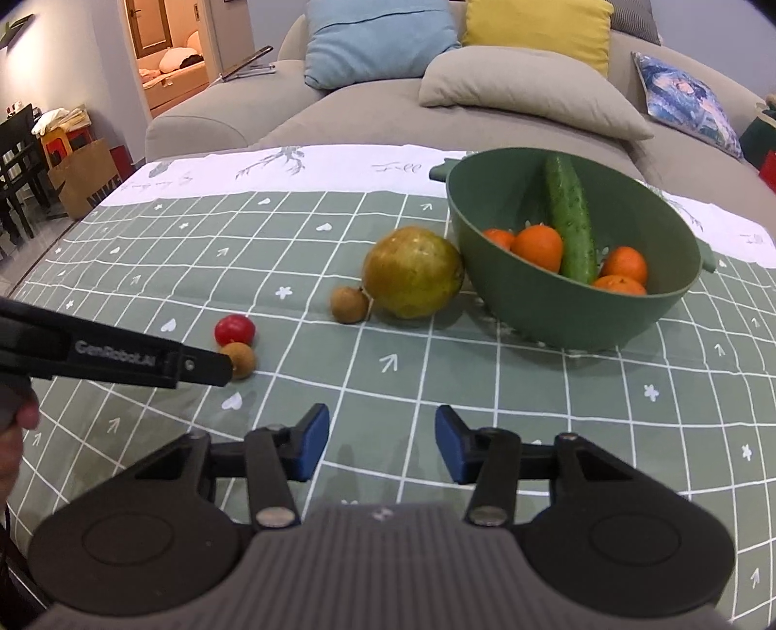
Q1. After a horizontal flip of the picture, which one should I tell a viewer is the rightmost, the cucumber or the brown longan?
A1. the brown longan

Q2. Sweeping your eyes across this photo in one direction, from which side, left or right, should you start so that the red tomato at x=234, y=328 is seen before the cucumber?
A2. left

